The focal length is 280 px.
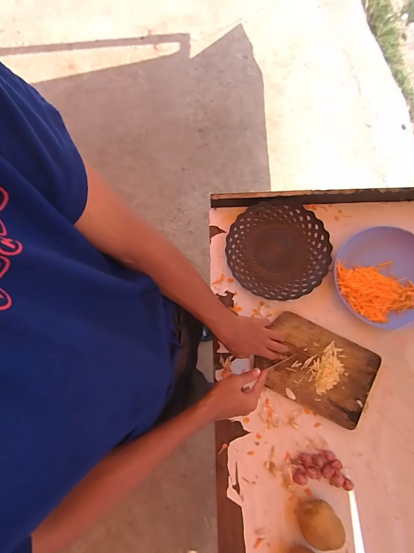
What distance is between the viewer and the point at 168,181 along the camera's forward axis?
1.51 m

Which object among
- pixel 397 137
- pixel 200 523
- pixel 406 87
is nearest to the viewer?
pixel 200 523

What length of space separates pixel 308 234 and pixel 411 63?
2081 millimetres

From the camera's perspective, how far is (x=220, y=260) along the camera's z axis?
2.149 feet

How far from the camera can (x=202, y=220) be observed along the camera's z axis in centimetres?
147.8

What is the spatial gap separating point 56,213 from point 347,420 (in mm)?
633

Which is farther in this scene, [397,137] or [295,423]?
[397,137]

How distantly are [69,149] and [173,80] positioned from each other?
5.914 ft

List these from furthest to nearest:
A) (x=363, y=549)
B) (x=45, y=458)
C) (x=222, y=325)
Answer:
(x=363, y=549), (x=222, y=325), (x=45, y=458)

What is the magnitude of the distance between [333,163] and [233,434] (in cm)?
149.9

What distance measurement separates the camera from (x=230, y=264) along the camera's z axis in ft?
2.08

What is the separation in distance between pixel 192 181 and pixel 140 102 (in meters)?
0.60

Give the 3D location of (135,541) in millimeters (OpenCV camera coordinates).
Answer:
(-303, 1129, 1175)

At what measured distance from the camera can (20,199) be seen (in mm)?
181

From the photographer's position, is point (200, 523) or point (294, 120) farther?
point (294, 120)

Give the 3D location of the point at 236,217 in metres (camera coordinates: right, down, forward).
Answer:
(0.071, -0.139, 0.651)

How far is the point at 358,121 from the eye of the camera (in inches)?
62.50

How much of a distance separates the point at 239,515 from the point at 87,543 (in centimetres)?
111.4

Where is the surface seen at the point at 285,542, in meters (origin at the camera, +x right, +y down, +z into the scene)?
(0.152, 0.513, 0.532)

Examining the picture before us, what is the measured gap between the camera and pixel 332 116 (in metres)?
1.59

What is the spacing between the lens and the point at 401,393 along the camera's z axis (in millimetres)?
577

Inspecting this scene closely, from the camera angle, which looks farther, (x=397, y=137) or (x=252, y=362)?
(x=397, y=137)

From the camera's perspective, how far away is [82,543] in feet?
4.02
